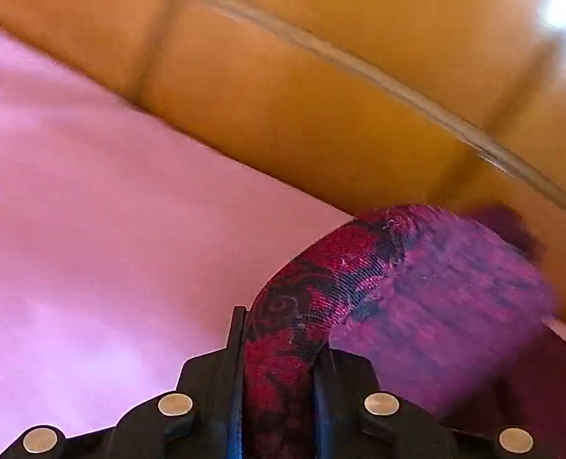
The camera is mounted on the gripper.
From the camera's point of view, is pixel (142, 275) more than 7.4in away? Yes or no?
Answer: yes
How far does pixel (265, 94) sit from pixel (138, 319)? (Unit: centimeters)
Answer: roughly 32.1cm
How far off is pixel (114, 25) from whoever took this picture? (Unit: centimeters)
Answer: roughly 44.1cm
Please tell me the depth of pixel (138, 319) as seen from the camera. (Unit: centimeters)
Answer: roughly 24.8cm
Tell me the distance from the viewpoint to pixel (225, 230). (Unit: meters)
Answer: roughly 0.342m
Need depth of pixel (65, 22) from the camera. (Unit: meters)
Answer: roughly 0.439m
